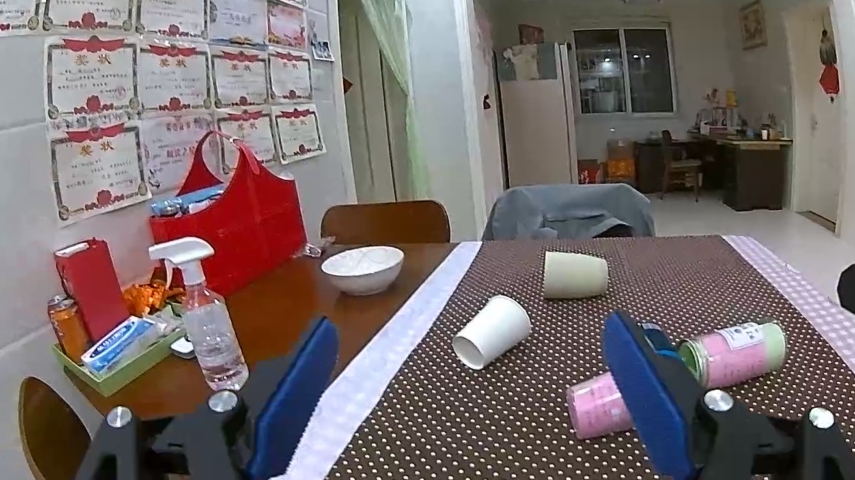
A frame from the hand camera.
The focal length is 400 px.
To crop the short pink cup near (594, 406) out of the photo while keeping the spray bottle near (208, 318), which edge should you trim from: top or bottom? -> Bottom.
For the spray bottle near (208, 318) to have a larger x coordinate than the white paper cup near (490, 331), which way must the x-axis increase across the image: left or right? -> Left.
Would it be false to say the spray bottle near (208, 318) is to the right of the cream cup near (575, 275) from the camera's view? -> Yes.
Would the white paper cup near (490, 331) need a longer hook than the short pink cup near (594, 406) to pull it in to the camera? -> Yes.
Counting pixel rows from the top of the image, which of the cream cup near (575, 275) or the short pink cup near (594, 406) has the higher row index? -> The short pink cup.
